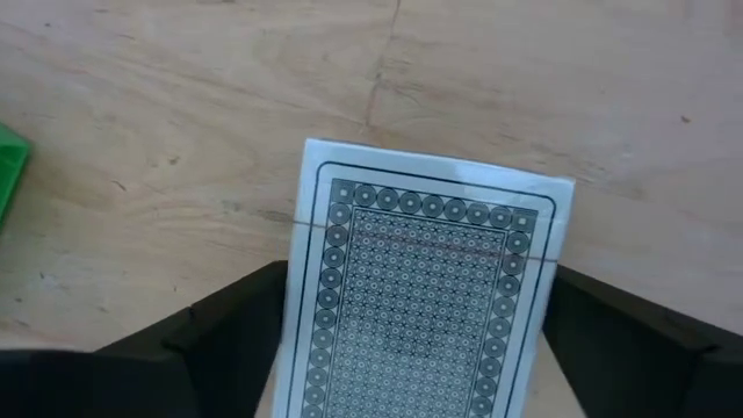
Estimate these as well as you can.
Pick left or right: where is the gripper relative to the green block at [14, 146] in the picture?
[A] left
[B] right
B
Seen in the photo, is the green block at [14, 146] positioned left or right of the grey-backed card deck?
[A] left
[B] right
A
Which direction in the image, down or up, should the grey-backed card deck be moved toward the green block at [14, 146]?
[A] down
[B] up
B
